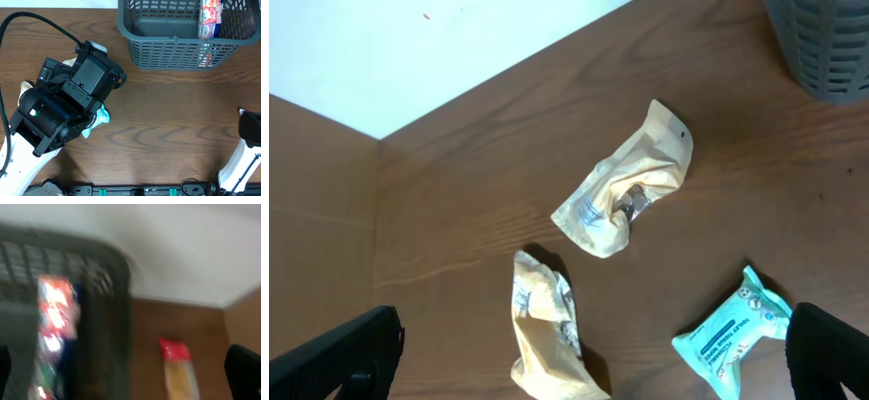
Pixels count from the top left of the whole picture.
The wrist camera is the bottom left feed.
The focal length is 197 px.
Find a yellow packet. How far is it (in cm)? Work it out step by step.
Position in the image: (179, 372)
Edges: (164, 370), (193, 366)
Size in pixels = sqrt((193 - 164)**2 + (370 - 366)**2) = 29 px
Physical size ~ 8.1 cm
Distance = focal length * physical size / size in pixels = 197 * 8.1 / 29 = 55.0 cm
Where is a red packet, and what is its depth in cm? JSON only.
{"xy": [55, 331], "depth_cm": 36.7}
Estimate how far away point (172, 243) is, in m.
0.426
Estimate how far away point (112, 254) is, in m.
0.332
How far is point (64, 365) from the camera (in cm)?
38.6
